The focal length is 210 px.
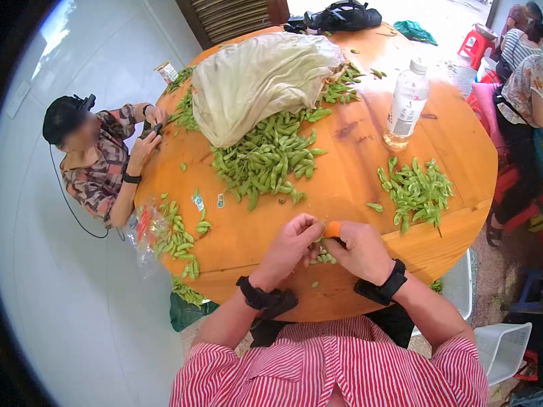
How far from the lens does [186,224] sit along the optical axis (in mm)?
475

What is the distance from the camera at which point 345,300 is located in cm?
33.8

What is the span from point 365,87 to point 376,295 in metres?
0.516

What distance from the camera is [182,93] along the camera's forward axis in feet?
2.276

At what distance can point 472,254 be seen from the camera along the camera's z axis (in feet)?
2.594

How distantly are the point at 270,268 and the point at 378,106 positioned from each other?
45.6cm

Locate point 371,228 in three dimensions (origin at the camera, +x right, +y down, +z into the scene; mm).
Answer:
(150, 38, 289)

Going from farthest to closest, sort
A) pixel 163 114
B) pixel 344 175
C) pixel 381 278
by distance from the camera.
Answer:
1. pixel 163 114
2. pixel 344 175
3. pixel 381 278

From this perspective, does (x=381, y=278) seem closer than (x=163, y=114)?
Yes

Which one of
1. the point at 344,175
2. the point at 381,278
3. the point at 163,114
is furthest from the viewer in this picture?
the point at 163,114

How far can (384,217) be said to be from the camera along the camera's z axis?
0.353 meters

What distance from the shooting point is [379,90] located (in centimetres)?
45.0

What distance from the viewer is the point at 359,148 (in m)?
0.416

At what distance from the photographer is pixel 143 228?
443 mm

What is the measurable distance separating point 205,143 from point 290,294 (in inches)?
17.10

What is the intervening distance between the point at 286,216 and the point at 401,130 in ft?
0.942

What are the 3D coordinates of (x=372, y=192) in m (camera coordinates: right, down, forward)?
(0.200, -0.022, 0.379)

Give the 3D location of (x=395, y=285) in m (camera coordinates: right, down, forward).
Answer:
(0.173, 0.120, 0.243)

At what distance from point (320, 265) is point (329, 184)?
0.532 feet

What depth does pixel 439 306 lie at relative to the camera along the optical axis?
0.211 meters

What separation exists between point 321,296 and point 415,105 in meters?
0.382

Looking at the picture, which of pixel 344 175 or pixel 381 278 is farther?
pixel 344 175
